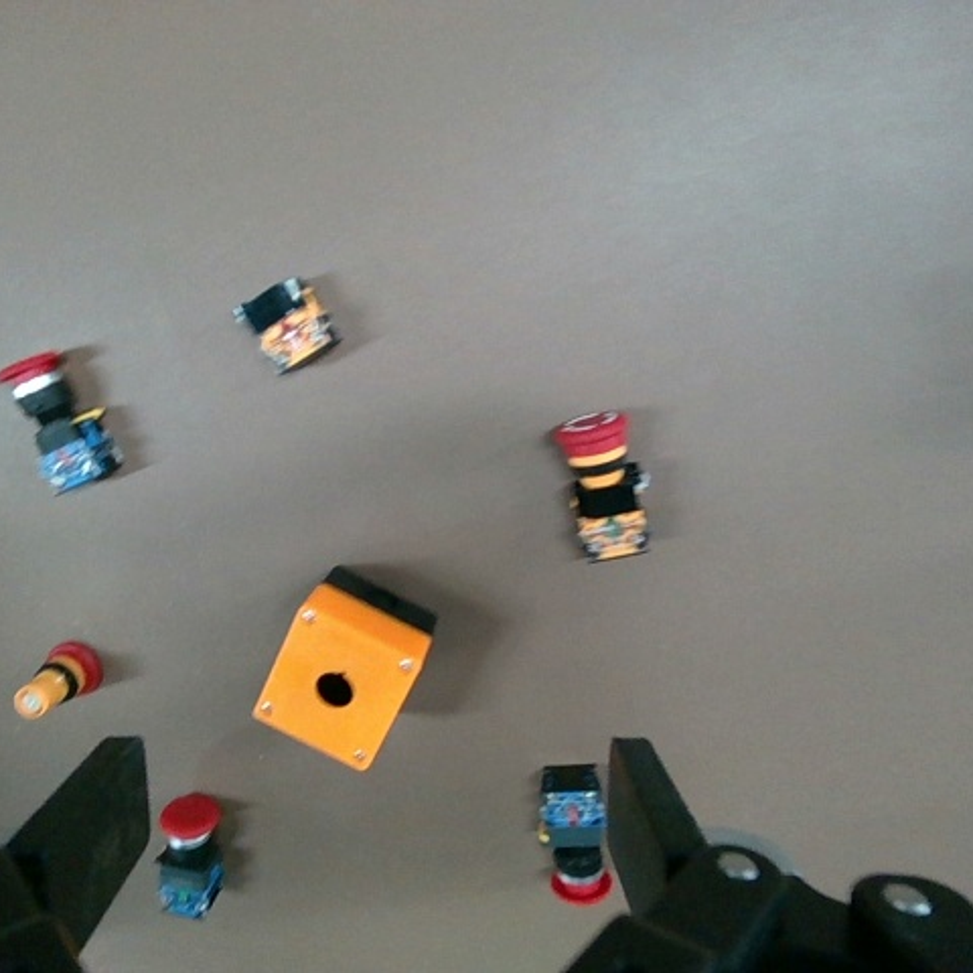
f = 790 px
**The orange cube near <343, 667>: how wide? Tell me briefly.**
Best guess: 73 mm.

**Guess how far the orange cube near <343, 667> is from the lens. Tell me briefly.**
The camera is 423 mm from the orange cube near <343, 667>.

